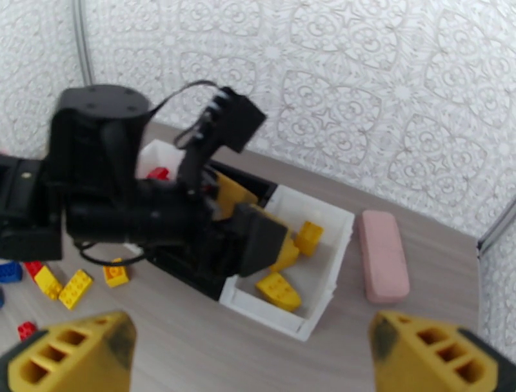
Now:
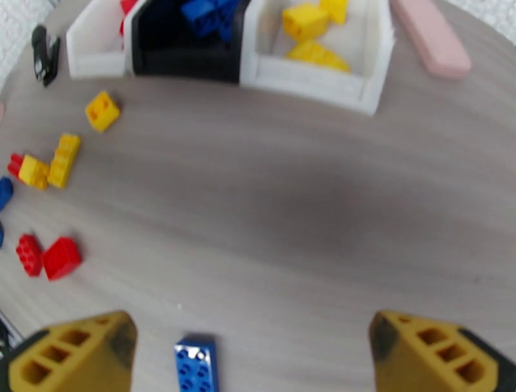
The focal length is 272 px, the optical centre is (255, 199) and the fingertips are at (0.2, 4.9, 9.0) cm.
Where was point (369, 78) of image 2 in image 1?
[307, 319]
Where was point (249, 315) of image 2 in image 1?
out of view
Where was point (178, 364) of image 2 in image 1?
out of view
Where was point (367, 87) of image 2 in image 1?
[304, 324]
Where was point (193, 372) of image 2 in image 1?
out of view
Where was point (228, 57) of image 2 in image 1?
[215, 283]
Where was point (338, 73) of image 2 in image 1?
[286, 312]
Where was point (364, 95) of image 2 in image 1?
[300, 329]
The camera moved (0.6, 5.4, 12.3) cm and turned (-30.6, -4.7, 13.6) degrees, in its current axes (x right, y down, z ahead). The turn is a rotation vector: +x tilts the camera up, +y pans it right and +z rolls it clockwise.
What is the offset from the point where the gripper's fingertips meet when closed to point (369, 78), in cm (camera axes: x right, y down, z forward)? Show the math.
Match in image 1: (307, 319)
Lens distortion: too large to triangulate
Depth ≈ 18.7 cm
Right of the camera ≈ 9.2 cm
Down from the camera ≈ -9.7 cm
From the fingertips = (right, down, depth) - fingertips = (9.2, -9.7, 18.7) - (0.2, 4.9, 9.0) = (9.0, -14.6, 9.7) cm
Between the fingers? no
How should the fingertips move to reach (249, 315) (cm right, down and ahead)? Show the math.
Match in image 1: out of view, so can't triangulate
Depth ≈ 20.6 cm
Right of the camera ≈ -0.5 cm
Down from the camera ≈ 9.5 cm
From the fingertips = (right, down, depth) - fingertips = (-0.5, 9.5, 20.6) - (0.2, 4.9, 9.0) = (-0.7, 4.6, 11.6) cm
Between the fingers? no
